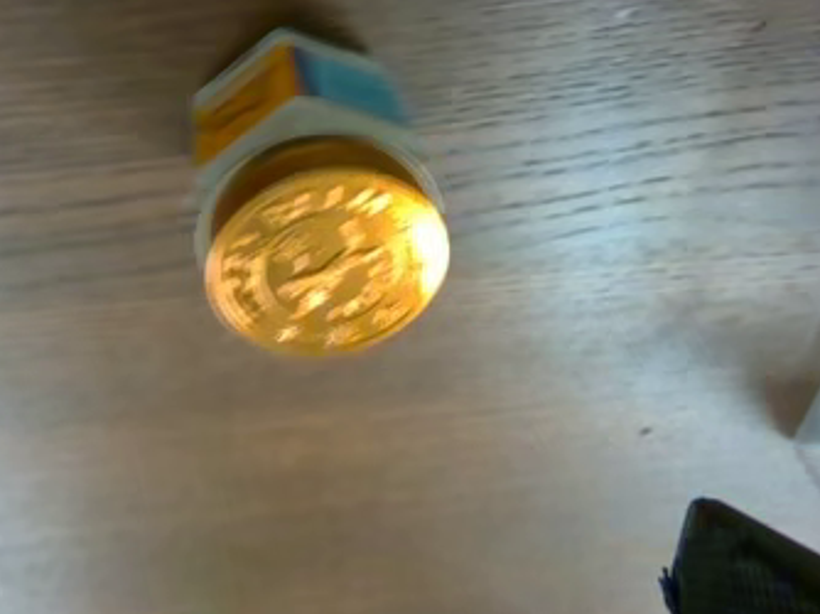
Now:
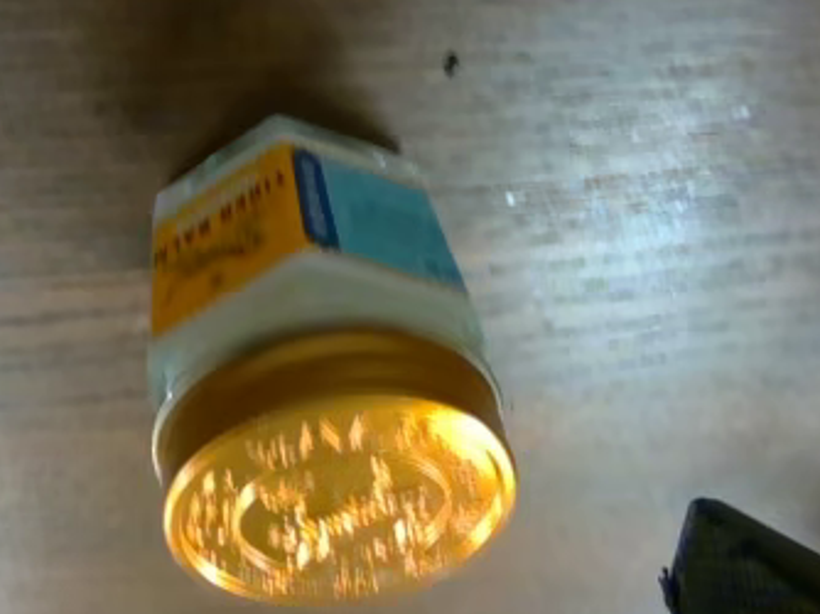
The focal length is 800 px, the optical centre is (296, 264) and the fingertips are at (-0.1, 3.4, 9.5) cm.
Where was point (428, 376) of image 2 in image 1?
[383, 165]
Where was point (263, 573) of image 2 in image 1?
[279, 317]
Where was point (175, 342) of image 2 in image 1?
[212, 167]
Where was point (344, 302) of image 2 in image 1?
[326, 125]
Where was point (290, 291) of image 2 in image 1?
[288, 120]
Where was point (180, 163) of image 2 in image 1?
[210, 69]
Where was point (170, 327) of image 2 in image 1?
[208, 160]
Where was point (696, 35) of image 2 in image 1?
out of view
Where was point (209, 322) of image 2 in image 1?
[234, 149]
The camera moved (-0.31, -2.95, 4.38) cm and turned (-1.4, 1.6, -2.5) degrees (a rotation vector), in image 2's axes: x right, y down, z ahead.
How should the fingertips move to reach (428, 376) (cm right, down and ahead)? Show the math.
Match in image 1: (383, 165)
Lens distortion: small
Without the rotation = (383, 165) rotated by (1.4, -1.6, 2.5) degrees = (365, 149)
Shift in y = 149 - 376 = -227 px
Pixels from centre = 149 - 264 = -115 px
Depth = (focal length × move down - pixels from centre × move ahead) / shift = (800 × (-2.95) - (-115) × 4.38) / (-227) = (-2360 - (-503.7)) / (-227) = -1856.3 / (-227) = 8.2 cm
Right of the camera = (x - centre x) × depth / focal length = (428 - 296) × 8.2 / 800 = 1.4 cm
Down from the camera = (y - centre y) × depth / focal length = (376 - 264) × 8.2 / 800 = 1.1 cm
From the fingertips = (right, down, depth) - fingertips = (1.4, 1.1, 8.2) - (-0.1, 3.4, 9.5) = (1.5, -2.3, -1.3) cm
Is that point where the fingertips would close? no
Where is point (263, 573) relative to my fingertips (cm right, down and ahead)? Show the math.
Match in image 1: (279, 317)
Lens distortion: small
Without the rotation = (279, 317) rotated by (1.4, -1.6, 2.5) degrees = (255, 296)
Shift in y = 296 - 573 = -277 px
Pixels from centre = 296 - 264 = 32 px
Depth = (focal length × move down - pixels from centre × move ahead) / shift = (800 × (-2.95) - 32 × 4.38) / (-277) = (-2360 - 140.16) / (-277) = -2500.16 / (-277) = 9.0 cm
Right of the camera = (x - centre x) × depth / focal length = (263 - 296) × 9.0 / 800 = -0.4 cm
Down from the camera = (y - centre y) × depth / focal length = (573 - 264) × 9.0 / 800 = 3.5 cm
From the fingertips = (right, down, depth) - fingertips = (-0.4, 3.5, 9.0) - (-0.1, 3.4, 9.5) = (-0.3, 0.1, -0.5) cm
Is that point where the fingertips would close? yes
